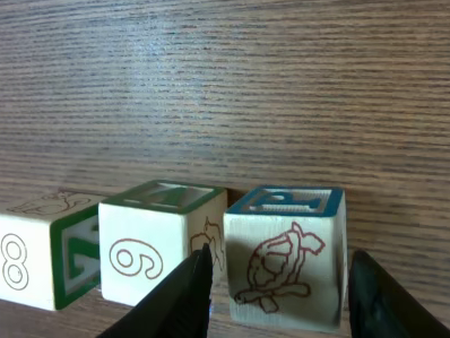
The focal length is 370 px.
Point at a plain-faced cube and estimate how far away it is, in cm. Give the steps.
Pixel: (39, 232)
Edge pixels: (35, 307), (42, 196)
Size in the image = sqrt((42 - 35)^2 + (307 - 196)^2) = 111 px
True size: about 3.6 cm
Depth = focal length * true size / size in the image = 370 * 3.6 / 111 = 12.0 cm
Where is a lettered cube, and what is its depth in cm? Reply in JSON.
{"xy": [162, 218], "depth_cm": 10.0}
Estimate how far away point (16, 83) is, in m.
0.147
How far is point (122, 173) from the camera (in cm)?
13.8
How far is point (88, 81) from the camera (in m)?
0.138
